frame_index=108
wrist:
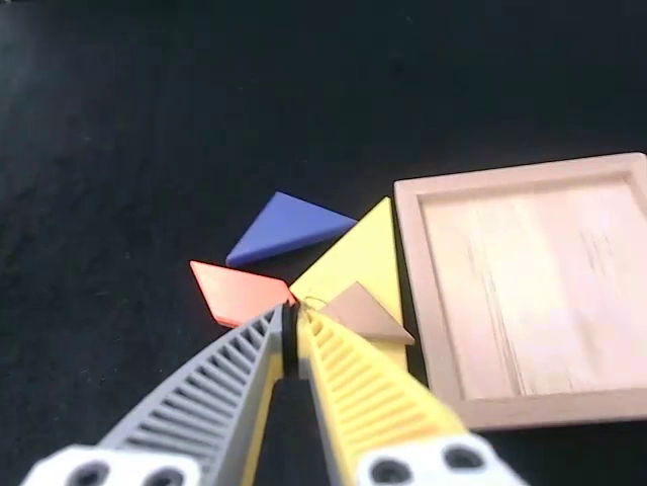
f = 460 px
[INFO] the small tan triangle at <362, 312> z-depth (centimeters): 20.1
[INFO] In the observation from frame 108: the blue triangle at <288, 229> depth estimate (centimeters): 22.8
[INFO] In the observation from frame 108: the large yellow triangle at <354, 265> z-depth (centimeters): 21.8
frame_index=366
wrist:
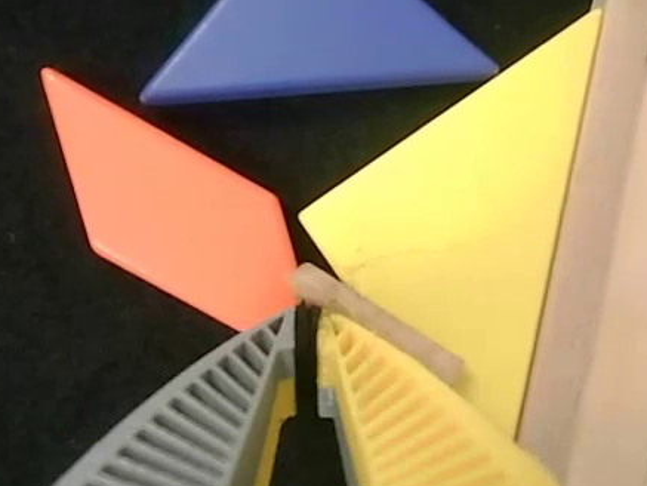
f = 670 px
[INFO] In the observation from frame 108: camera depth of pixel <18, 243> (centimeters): 25.9
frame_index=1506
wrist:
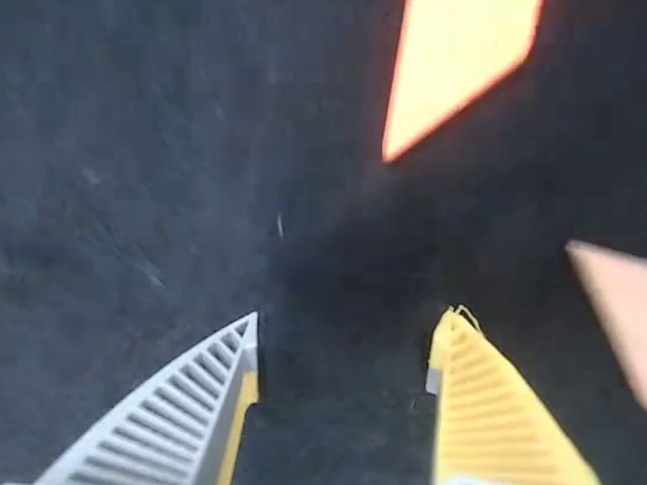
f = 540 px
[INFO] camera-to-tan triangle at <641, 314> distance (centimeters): 13.9
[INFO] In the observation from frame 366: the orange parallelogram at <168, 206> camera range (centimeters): 12.8
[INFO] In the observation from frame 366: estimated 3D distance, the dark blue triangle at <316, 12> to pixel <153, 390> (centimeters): 8.1
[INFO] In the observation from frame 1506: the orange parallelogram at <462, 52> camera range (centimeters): 12.3
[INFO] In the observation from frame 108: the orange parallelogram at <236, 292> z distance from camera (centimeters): 21.2
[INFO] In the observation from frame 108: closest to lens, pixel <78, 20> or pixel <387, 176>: pixel <387, 176>
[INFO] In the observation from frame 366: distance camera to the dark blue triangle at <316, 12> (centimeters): 12.7
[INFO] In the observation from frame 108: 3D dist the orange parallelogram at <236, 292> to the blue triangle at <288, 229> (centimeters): 4.1
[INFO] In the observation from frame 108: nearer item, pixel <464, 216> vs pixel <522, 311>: pixel <522, 311>
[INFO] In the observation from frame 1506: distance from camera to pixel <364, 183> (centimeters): 13.0
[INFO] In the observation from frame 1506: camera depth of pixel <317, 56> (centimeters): 12.4
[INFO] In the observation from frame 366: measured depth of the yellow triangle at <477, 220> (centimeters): 13.6
